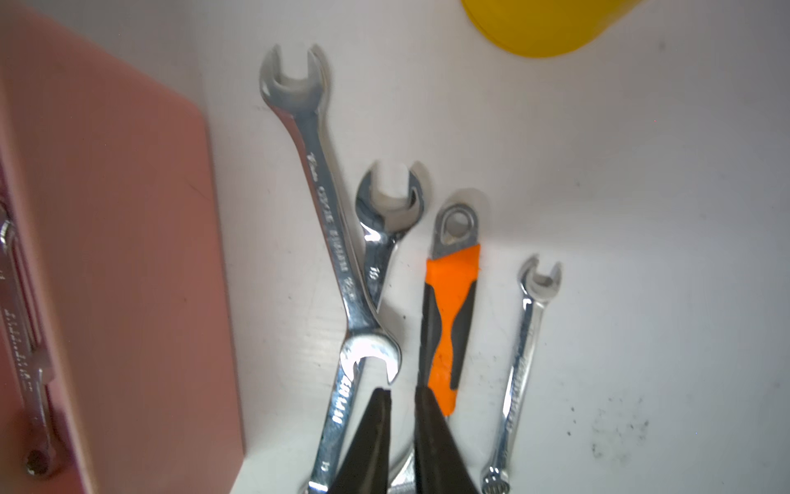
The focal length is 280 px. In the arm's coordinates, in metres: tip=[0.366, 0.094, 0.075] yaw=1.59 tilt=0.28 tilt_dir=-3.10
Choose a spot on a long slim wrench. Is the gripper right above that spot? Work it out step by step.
Long slim wrench: pixel (294, 98)
Going straight down, the gripper lands at: (396, 312)
Offset right in the image ≈ -0.055 m
Offset up in the image ≈ 0.112 m
Image right, in the arm's axes = (cos(yaw), sin(yaw)) = (cos(1.59), sin(1.59)) = (-0.019, 1.000)
Image up, in the arm's axes = (-sin(yaw), cos(yaw)) = (-1.000, -0.019)
Move = offset right × image right + offset up × image up = -0.055 × (-0.019, 1.000) + 0.112 × (-1.000, -0.019) = (-0.111, -0.057) m
Target = tip + move = (0.366, 0.094) + (-0.111, -0.057) = (0.255, 0.037) m
Length of the move = √((-0.111)² + (-0.057)²) = 0.125 m
Lined up (within 0.02 m)? 0.125 ≥ 0.02, so no
